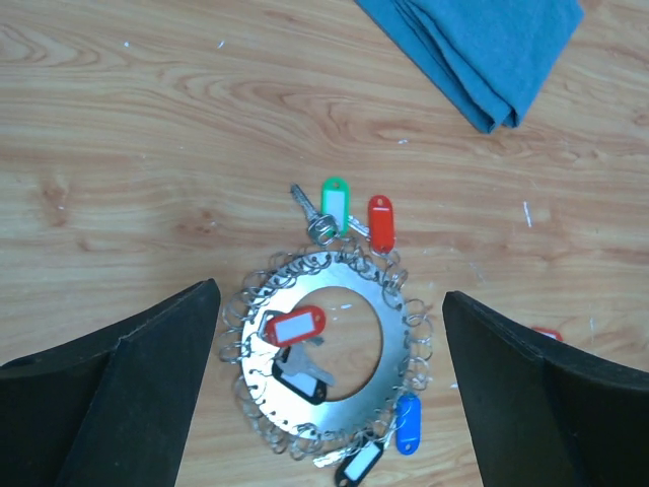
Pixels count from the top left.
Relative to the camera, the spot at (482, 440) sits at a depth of 0.109 m.
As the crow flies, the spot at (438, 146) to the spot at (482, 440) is 0.297 m.
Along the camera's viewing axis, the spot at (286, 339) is 0.282 m out.
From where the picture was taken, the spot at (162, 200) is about 0.267 m away.
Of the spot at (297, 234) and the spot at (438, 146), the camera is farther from the spot at (438, 146).
